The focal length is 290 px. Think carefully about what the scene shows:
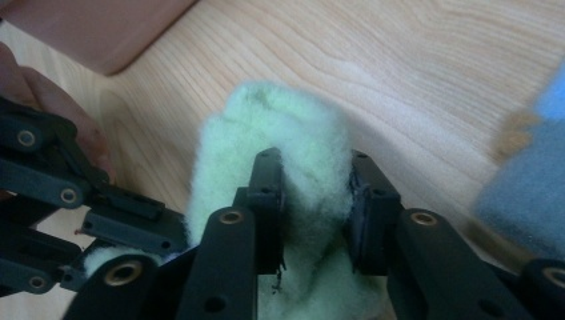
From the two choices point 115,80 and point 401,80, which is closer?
point 401,80

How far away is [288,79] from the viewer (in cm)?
16.0

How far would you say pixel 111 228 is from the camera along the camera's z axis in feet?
0.29

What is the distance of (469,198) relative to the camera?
10.7cm

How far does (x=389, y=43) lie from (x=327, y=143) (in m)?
0.08

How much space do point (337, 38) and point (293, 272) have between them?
12.6 centimetres

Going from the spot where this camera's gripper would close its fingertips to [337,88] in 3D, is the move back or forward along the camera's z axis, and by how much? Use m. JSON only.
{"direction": "forward", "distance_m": 0.033}

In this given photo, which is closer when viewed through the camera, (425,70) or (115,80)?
(425,70)

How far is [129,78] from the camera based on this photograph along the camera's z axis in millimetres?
217

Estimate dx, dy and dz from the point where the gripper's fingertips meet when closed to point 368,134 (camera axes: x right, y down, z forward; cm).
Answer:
(3.0, -1.8, 1.8)

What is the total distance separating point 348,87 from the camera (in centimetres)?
14.4

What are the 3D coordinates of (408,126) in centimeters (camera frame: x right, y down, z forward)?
(5.5, -1.5, 12.5)

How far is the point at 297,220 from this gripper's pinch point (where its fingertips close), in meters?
0.03

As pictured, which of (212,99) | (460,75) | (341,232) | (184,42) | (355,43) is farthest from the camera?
(184,42)

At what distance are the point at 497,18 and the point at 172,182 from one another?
17.9 cm

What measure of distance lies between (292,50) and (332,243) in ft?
0.39

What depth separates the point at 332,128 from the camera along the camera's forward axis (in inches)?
3.77

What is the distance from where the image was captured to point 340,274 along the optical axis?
0.09 metres

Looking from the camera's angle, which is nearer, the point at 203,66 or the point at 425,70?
the point at 425,70

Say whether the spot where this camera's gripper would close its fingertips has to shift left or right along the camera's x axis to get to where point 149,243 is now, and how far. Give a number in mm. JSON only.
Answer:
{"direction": "left", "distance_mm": 50}

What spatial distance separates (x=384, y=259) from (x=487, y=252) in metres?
0.05

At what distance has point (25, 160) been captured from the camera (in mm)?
82

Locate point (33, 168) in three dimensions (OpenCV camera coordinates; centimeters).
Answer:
(-7.0, 0.3, 8.1)

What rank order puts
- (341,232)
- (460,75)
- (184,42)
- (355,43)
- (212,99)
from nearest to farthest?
1. (341,232)
2. (460,75)
3. (355,43)
4. (212,99)
5. (184,42)

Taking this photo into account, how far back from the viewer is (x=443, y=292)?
48 millimetres

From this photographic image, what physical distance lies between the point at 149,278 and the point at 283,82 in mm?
127

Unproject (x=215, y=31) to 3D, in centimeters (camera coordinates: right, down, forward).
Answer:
(-4.6, -8.9, 19.9)
